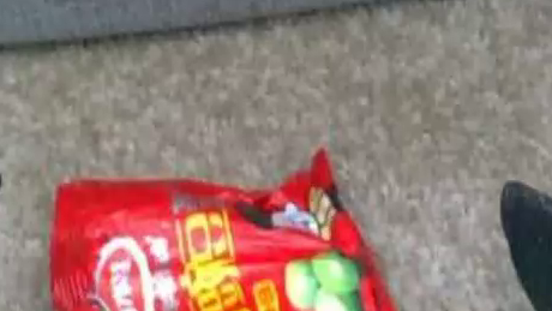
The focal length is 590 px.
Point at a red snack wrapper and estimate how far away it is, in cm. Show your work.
Position in the image: (229, 287)
Endpoints: (50, 255), (380, 273)
Size in the image = √((380 − 50)² + (273 − 255)²) = 330 px
True size ≈ 7.5 cm
Depth = focal length × true size / size in the image = 590 × 7.5 / 330 = 13.4 cm
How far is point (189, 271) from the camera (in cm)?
12.9
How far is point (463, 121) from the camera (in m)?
0.16
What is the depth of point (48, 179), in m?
0.16
